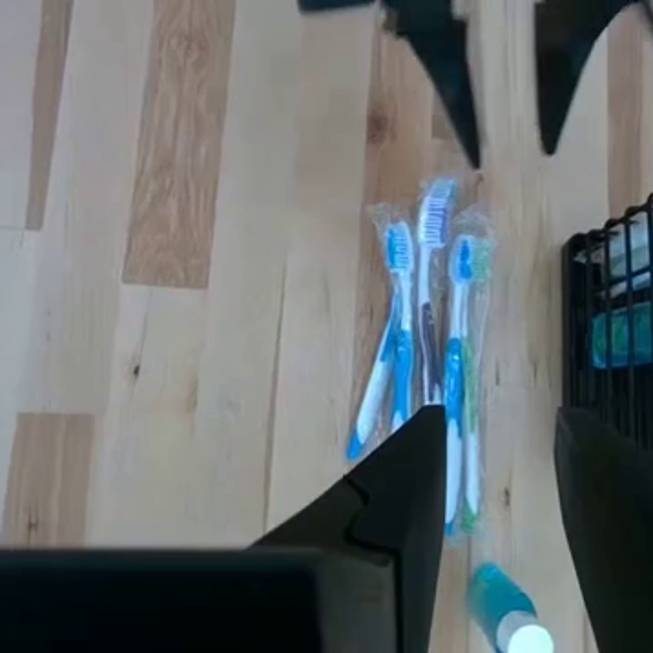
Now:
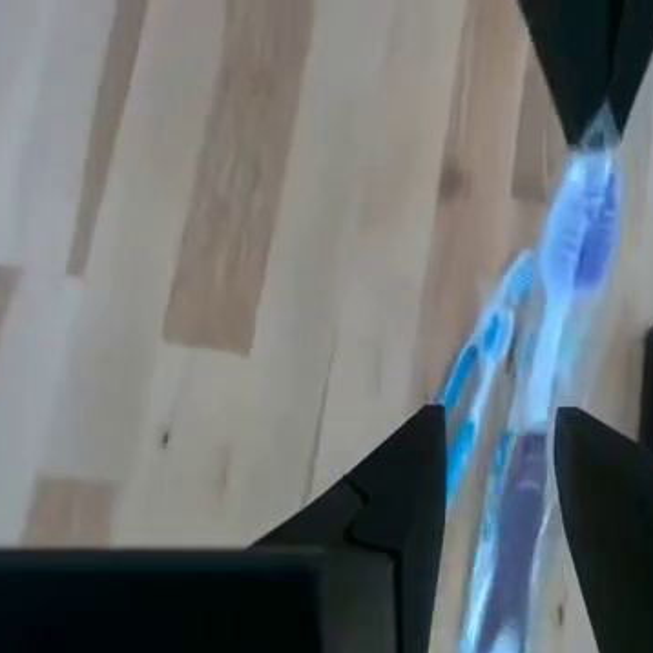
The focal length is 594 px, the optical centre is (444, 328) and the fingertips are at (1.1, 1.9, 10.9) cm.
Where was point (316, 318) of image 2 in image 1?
[265, 253]
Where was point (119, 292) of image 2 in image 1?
[78, 242]
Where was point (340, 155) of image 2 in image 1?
[274, 107]
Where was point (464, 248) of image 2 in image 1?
[393, 182]
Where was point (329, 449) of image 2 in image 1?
[286, 366]
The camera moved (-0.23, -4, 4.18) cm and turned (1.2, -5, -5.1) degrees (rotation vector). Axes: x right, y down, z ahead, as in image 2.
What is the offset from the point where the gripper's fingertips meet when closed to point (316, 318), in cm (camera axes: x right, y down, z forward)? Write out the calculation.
Match in image 1: (265, 253)
Lens distortion: small
With the camera's turn undone = (265, 253) rotated by (-1.2, 5, 5.1) degrees = (327, 254)
Parallax in y = 254 - 318 = -64 px
Pixels from centre = 254 - 328 = -74 px
Depth = (focal length × move down - pixels from centre × move ahead) / parallax = (594 × (-4) - (-74) × 4.18) / (-64) = (-2376 - (-309.32)) / (-64) = -2066.68 / (-64) = 32.3 cm
Right of the camera = (x - centre x) × depth / focal length = (316 - 444) × 32.3 / 594 = -7.0 cm
Down from the camera = (y - centre y) × depth / focal length = (318 - 328) × 32.3 / 594 = -0.5 cm
From the fingertips = (right, down, depth) - fingertips = (-7.0, -0.5, 32.3) - (1.1, 1.9, 10.9) = (-8.1, -2.4, 21.4) cm
If I closed now, would that point be between the fingertips? no
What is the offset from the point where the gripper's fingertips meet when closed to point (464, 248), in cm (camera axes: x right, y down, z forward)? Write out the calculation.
Match in image 1: (393, 182)
Lens distortion: small
With the camera's turn undone = (393, 182) rotated by (-1.2, 5, 5.1) degrees = (458, 194)
Parallax in y = 194 - 248 = -54 px
Pixels from centre = 194 - 328 = -134 px
Depth = (focal length × move down - pixels from centre × move ahead) / parallax = (594 × (-4) - (-134) × 4.18) / (-54) = (-2376 - (-560.12)) / (-54) = -1815.88 / (-54) = 33.6 cm
Right of the camera = (x - centre x) × depth / focal length = (464 - 444) × 33.6 / 594 = 1.1 cm
Down from the camera = (y - centre y) × depth / focal length = (248 - 328) × 33.6 / 594 = -4.5 cm
From the fingertips = (right, down, depth) - fingertips = (1.1, -4.5, 33.6) - (1.1, 1.9, 10.9) = (0.0, -6.4, 22.7) cm
If I closed now, would that point be between the fingertips? no
